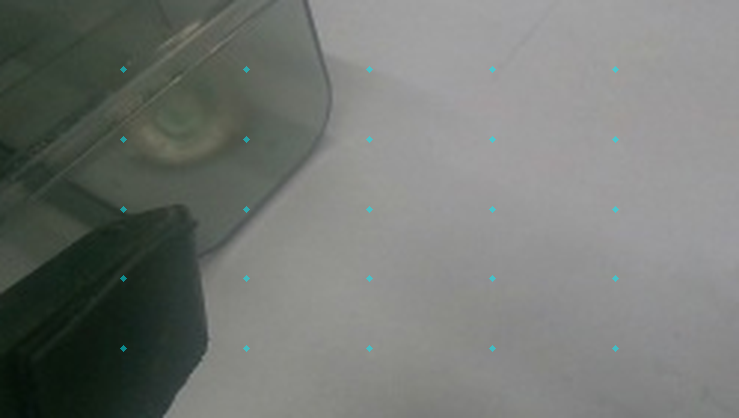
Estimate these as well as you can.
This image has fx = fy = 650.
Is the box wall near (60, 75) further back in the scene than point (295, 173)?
Yep.
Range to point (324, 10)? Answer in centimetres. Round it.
Point (324, 10) is at a depth of 22 cm.
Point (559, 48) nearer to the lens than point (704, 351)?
Nope.
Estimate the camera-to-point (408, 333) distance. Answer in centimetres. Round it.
Looking through the camera, point (408, 333) is about 13 cm away.
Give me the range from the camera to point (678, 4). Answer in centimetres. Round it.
The distance between the lens and point (678, 4) is 19 cm.
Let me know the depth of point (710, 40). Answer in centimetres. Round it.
Relative to the camera, point (710, 40) sits at a depth of 17 cm.
